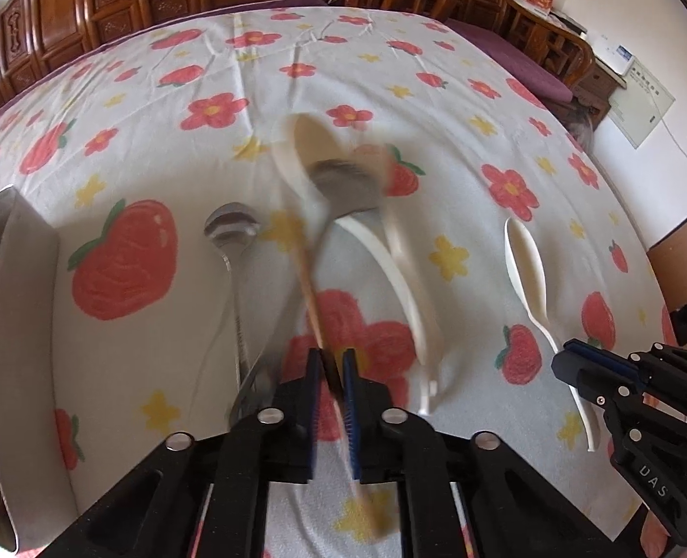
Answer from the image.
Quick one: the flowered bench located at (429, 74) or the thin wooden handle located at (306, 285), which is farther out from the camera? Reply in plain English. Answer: The flowered bench, by depth.
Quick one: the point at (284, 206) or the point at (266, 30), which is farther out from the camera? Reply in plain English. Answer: The point at (266, 30), by depth.
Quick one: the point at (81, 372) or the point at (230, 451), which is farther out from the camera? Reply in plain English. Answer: The point at (81, 372), by depth.
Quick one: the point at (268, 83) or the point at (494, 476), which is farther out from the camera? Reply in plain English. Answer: The point at (268, 83), by depth.
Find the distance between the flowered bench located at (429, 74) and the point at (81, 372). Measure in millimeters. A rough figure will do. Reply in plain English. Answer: It's about 401 millimeters.
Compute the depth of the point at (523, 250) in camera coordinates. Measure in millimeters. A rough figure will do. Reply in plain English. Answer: I'd say 148 millimeters.
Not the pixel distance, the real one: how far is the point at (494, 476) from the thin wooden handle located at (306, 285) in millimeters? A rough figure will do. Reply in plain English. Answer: That's roughly 116 millimeters.
